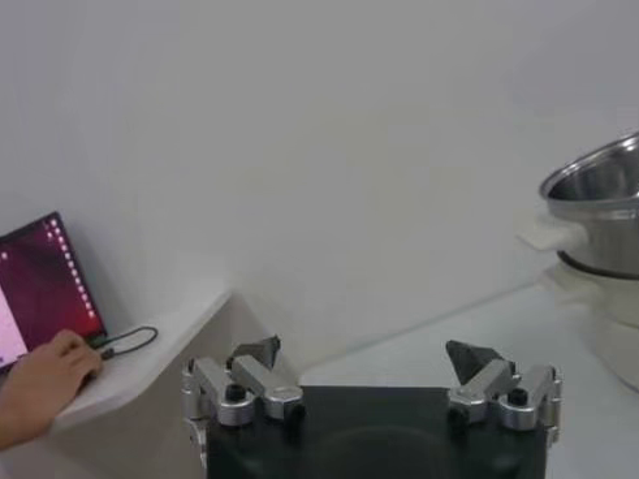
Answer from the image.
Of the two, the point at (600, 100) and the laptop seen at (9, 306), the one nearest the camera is the point at (600, 100).
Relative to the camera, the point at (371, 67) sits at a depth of 70 centimetres.
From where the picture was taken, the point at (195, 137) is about 77 centimetres away.
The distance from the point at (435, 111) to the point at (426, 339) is 39 centimetres.
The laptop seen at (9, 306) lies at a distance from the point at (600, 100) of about 111 centimetres.
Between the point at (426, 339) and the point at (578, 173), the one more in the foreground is the point at (578, 173).
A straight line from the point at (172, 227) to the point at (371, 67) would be 45 centimetres long.
